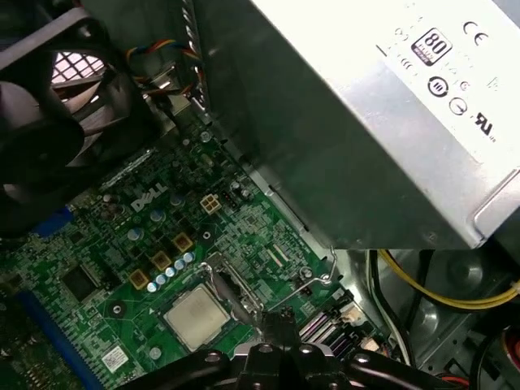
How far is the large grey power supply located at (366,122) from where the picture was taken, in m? Looks like 0.092 m.
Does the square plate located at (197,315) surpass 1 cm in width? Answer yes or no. yes
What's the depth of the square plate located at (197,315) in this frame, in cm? Depth: 20.7 cm.
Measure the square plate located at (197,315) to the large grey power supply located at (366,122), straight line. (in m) About 0.167 m.
